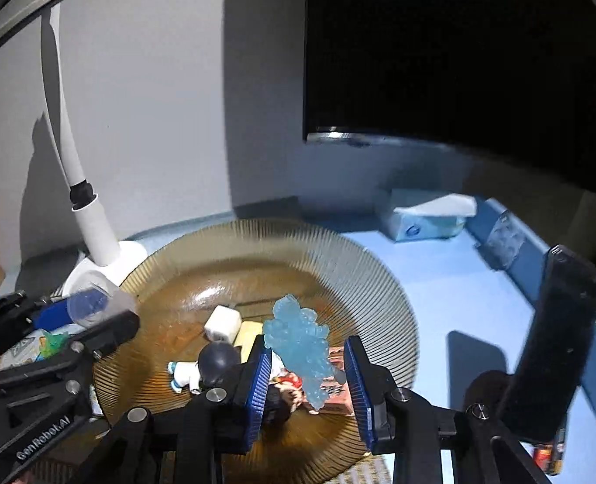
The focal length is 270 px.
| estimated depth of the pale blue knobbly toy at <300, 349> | 4.0in. |
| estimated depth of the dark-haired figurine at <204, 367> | 7.5in. |
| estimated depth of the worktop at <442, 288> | 12.4in. |
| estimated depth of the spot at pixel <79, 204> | 10.6in. |
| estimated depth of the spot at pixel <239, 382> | 3.1in. |
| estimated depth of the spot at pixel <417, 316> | 10.9in. |
